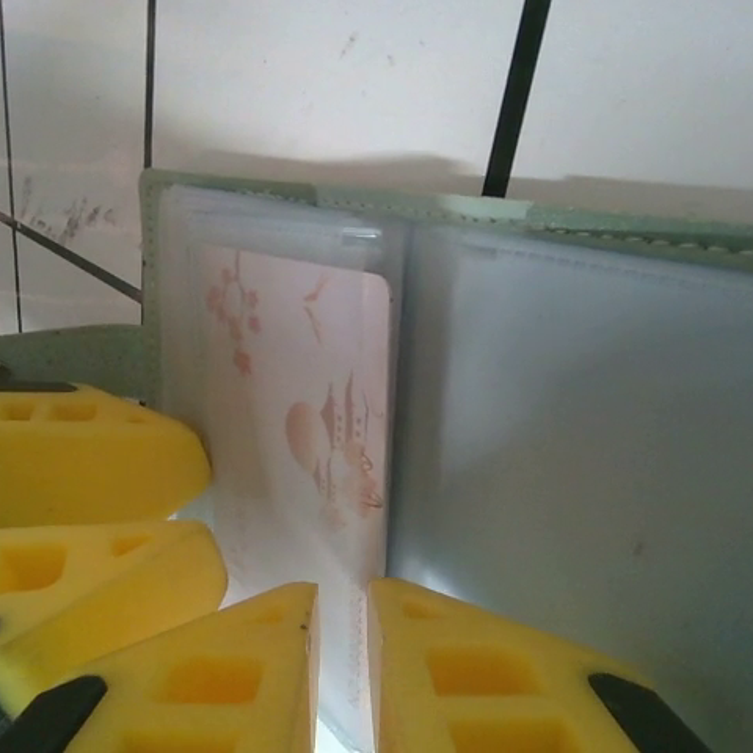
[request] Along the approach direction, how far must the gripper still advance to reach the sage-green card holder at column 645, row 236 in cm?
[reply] 0.7 centimeters
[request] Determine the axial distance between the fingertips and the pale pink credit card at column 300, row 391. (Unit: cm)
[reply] 3.0 centimeters
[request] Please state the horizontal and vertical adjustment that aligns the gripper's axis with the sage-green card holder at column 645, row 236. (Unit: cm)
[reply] 3.6 centimeters right, then 5.5 centimeters up
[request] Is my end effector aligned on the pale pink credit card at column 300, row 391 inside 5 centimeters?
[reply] Yes
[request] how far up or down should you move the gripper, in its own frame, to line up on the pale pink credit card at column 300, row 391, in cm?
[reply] 2.2 centimeters up
